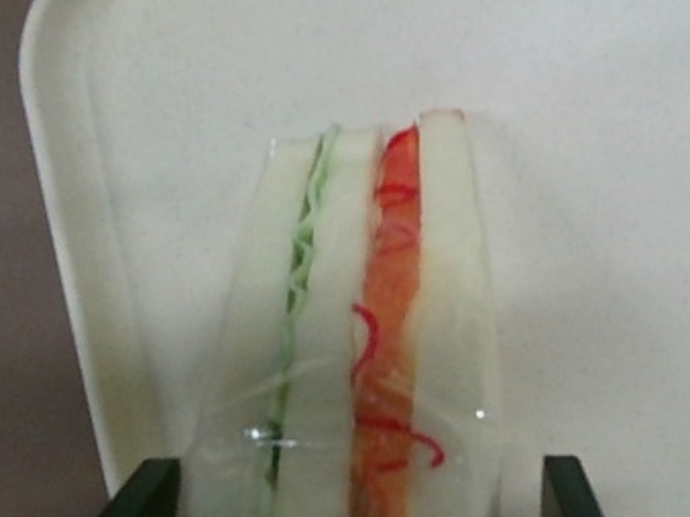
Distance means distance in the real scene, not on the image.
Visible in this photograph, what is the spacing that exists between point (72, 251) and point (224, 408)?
7.1 cm

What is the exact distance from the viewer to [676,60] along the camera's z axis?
181 mm

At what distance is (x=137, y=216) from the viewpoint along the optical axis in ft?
0.677

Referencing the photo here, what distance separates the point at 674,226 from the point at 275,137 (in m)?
0.101

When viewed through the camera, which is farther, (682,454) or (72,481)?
(72,481)

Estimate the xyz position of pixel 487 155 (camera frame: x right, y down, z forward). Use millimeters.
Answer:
(35, -25, 190)

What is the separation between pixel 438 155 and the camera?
0.185 meters

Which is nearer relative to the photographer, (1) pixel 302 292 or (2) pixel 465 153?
(1) pixel 302 292

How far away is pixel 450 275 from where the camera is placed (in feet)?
0.545

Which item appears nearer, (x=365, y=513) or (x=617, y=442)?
(x=365, y=513)

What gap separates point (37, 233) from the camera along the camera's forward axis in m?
0.213

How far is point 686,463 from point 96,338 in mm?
151

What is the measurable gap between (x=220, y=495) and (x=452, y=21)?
11.8 cm

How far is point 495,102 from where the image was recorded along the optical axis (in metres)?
0.189

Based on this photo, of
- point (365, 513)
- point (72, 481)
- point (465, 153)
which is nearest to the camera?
point (365, 513)

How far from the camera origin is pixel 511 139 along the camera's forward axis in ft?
0.620

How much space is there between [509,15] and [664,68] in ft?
0.131

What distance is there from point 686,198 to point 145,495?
0.135m

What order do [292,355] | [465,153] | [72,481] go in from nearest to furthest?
[292,355] → [465,153] → [72,481]

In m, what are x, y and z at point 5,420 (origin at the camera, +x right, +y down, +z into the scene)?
(-0.086, 0.041, 0.220)

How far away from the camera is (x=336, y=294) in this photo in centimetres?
16.4

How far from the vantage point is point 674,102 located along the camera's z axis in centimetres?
18.2

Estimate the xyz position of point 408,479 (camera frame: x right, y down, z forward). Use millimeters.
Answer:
(11, 39, 141)
